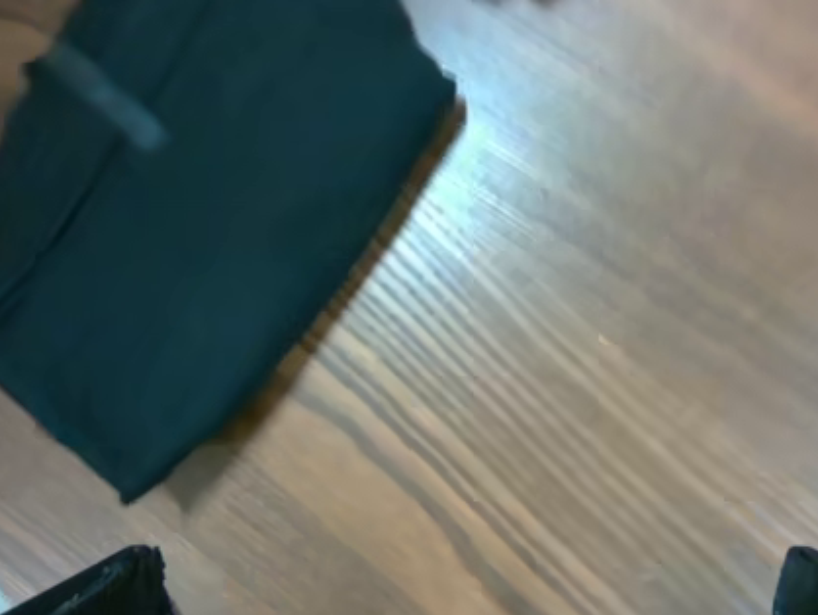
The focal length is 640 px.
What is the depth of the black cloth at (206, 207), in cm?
28.5
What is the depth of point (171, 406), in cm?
26.9
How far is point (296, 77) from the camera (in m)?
0.263
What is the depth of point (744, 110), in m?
0.279
